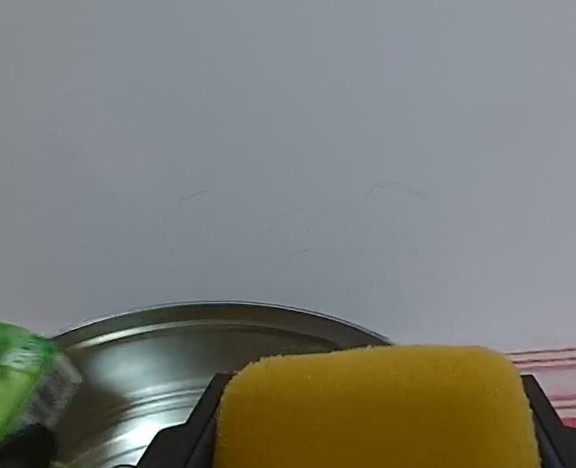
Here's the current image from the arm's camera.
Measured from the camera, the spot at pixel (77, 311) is 39.0 cm away.
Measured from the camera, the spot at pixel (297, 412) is 9.3 cm away.
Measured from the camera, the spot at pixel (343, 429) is 8.9 cm away.
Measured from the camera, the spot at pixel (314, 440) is 8.9 cm away.
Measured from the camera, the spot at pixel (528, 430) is 8.2 cm away.
